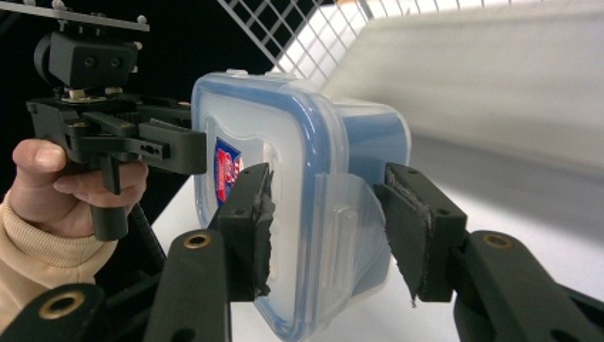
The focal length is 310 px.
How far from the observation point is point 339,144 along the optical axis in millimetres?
84

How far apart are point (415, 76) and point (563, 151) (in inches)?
6.40

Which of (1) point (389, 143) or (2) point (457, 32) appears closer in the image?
(1) point (389, 143)

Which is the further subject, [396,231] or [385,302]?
[385,302]

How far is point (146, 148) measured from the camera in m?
0.167

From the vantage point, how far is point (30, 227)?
23.8 centimetres

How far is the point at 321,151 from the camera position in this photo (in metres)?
0.082

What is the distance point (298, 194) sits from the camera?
0.088 m

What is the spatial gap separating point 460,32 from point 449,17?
0.111 feet

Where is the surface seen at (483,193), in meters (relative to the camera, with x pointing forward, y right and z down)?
(0.238, 0.141, 0.017)

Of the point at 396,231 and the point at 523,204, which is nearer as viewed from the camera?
the point at 396,231

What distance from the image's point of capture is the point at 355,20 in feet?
1.524

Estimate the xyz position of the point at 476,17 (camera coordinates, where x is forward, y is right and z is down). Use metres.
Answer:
(0.329, 0.188, -0.164)

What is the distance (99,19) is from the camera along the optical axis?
202 mm

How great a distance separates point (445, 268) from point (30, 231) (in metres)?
0.296

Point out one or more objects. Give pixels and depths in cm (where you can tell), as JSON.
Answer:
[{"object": "container", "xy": [306, 156], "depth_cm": 8.4}, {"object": "sticker", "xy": [228, 171]}]

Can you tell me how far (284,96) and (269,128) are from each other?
0.013 meters

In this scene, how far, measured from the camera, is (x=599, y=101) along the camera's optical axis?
222 mm
